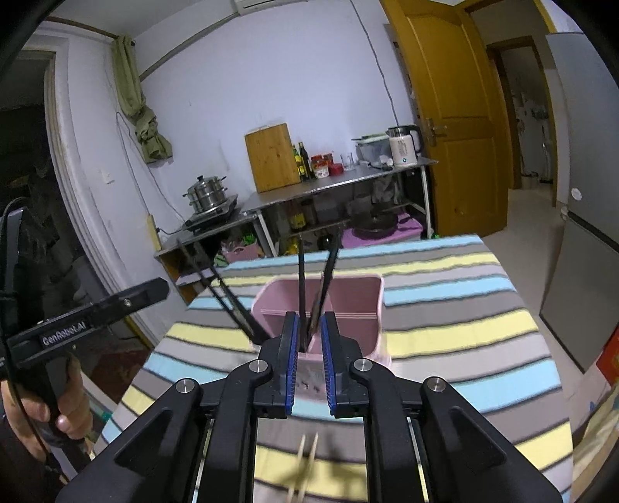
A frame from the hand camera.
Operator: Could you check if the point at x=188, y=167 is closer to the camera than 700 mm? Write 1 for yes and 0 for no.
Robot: 0
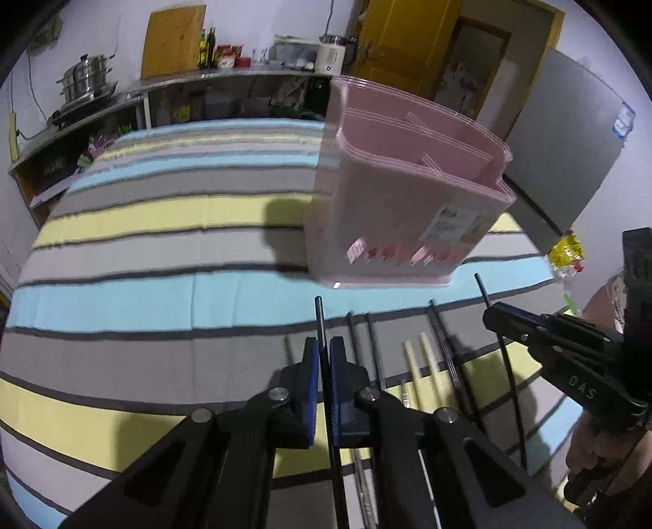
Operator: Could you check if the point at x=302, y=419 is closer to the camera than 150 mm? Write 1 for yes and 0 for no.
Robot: 1
